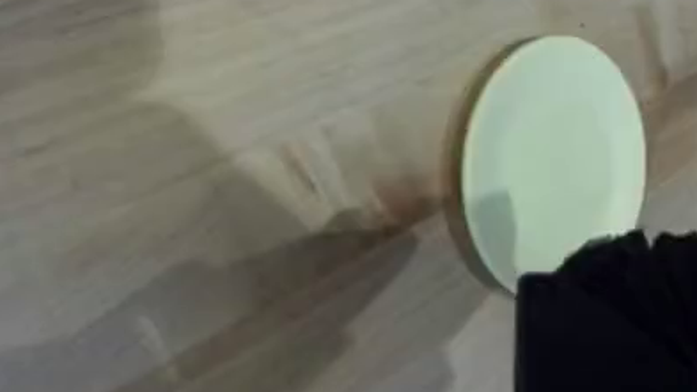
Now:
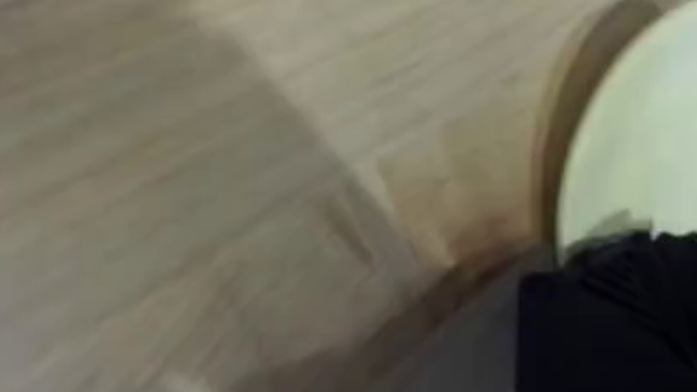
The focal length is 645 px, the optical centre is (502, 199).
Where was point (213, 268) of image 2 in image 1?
[209, 177]
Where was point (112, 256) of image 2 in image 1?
[150, 159]
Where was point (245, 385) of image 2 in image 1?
[228, 256]
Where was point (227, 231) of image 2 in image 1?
[219, 156]
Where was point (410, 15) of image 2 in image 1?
[344, 35]
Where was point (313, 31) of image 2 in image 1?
[276, 41]
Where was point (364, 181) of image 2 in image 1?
[311, 138]
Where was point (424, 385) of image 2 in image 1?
[360, 289]
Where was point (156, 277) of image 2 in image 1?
[175, 176]
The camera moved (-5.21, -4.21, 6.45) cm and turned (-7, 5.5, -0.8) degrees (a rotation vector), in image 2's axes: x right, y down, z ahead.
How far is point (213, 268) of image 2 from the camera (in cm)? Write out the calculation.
Same point in image 1: (209, 177)
Lens distortion: small
With the camera's turn undone = (209, 177) rotated by (7, -5.5, 0.8) degrees = (127, 89)
Disparity in y = 89 - 268 = -179 px
Pixels from centre = 89 - 199 = -110 px
Depth = (focal length * move down - pixels from centre * move ahead) / disparity = (645 * (-4.21) - (-110) * 6.45) / (-179) = (-2715.45 - (-709.5)) / (-179) = -2005.95 / (-179) = 11.2 cm
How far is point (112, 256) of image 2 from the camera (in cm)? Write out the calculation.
Same point in image 1: (150, 159)
Lens distortion: small
With the camera's turn undone = (150, 159) rotated by (7, -5.5, 0.8) degrees = (59, 68)
Disparity in y = 68 - 256 = -188 px
Pixels from centre = 68 - 199 = -131 px
Depth = (focal length * move down - pixels from centre * move ahead) / disparity = (645 * (-4.21) - (-131) * 6.45) / (-188) = (-2715.45 - (-844.95)) / (-188) = -1870.5 / (-188) = 9.9 cm
